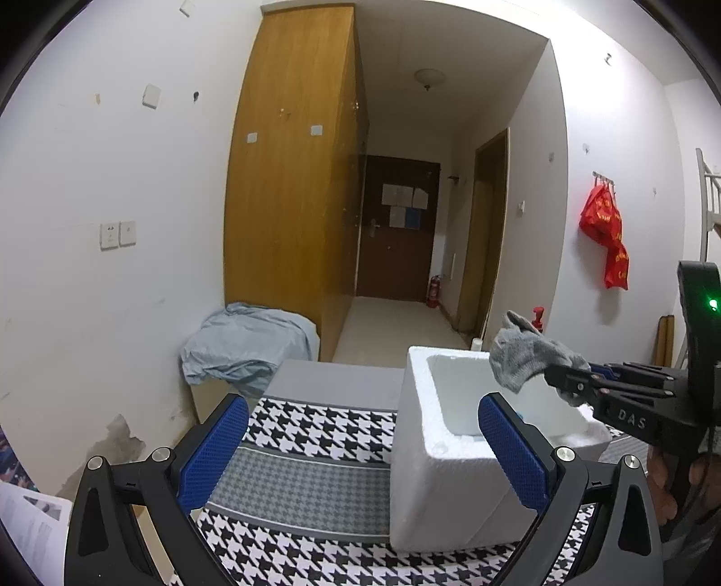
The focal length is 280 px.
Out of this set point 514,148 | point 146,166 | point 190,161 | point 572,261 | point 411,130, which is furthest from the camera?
point 411,130

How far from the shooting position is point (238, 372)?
1.026m

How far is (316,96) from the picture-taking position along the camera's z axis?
1108 millimetres

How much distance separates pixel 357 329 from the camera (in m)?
2.810

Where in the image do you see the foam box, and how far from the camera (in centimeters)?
[444, 478], 15.6 centimeters

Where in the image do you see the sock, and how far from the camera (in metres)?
(523, 356), 0.192 metres

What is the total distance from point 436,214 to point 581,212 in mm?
2667

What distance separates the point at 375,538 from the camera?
0.220 meters

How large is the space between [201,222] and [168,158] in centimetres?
39.3

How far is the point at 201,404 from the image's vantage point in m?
1.094

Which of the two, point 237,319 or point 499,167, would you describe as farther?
point 499,167

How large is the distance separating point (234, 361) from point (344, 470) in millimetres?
865

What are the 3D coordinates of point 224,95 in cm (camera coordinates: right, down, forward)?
(-71.6, -112.9, 96.3)

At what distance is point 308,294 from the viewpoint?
1448 mm

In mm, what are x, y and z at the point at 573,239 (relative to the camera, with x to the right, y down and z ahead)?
(1149, -408, 1153)

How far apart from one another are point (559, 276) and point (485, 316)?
1046 millimetres

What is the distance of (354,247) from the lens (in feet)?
10.871

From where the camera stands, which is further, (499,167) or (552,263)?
(499,167)

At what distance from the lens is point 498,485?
15.7cm
